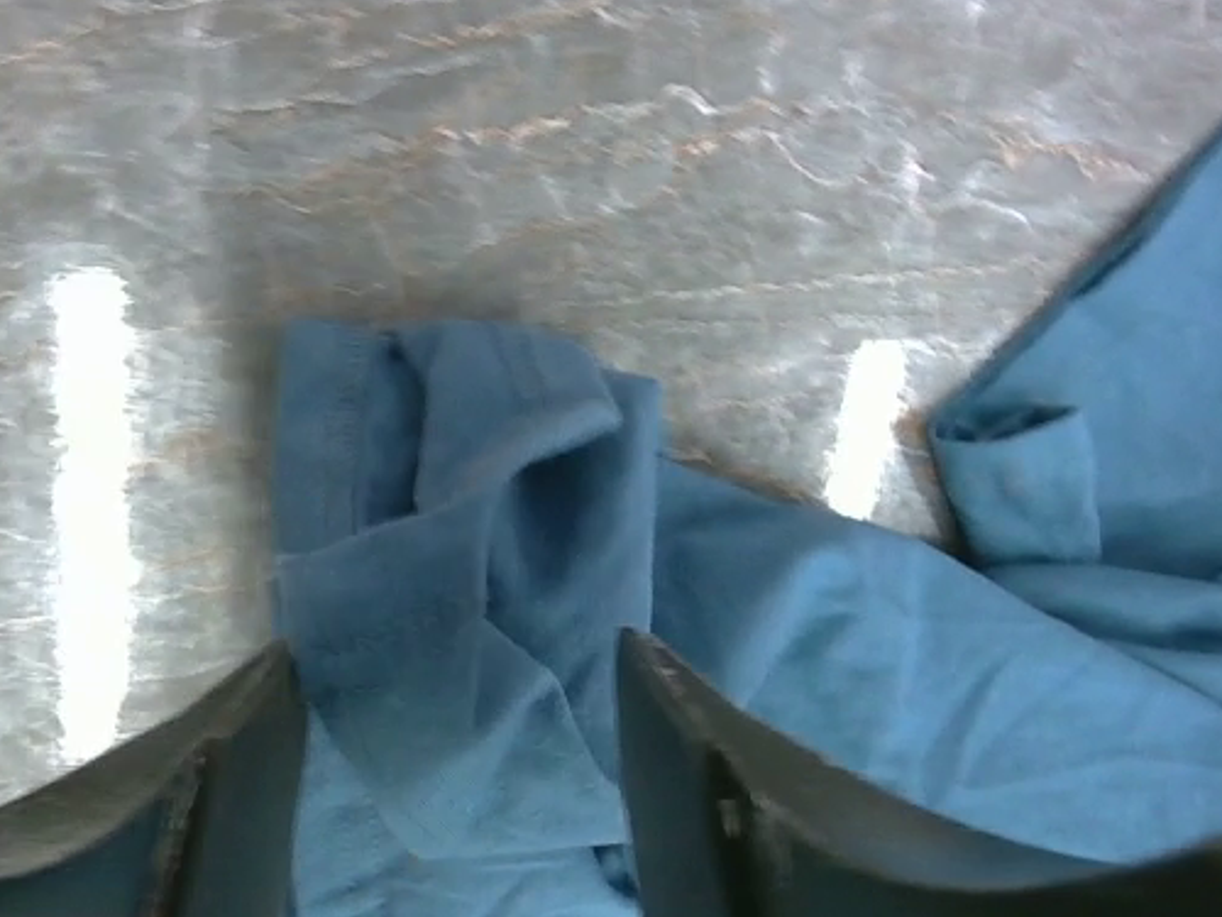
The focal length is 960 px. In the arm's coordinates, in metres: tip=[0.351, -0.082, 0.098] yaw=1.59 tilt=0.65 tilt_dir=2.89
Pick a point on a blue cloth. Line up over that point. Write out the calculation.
Blue cloth: pixel (487, 512)
Where the gripper would land: (424, 592)
Offset right in the picture ~ 0.013 m
Offset up in the picture ~ 0.015 m
Picture right, in the arm's axes = (cos(yaw), sin(yaw)) = (cos(1.59), sin(1.59)) = (-0.019, 1.000)
Picture up, in the arm's axes = (-sin(yaw), cos(yaw)) = (-1.000, -0.019)
Move = offset right * picture right + offset up * picture up = 0.013 * (-0.019, 1.000) + 0.015 * (-1.000, -0.019) = (-0.015, 0.013) m
New position = tip + move = (0.351, -0.082) + (-0.015, 0.013) = (0.336, -0.069) m
Length of the move = sqrt((-0.015)**2 + 0.013**2) = 0.01985 m
Lined up before the move (within 0.02 m)? 0.01985 < 0.02, so yes
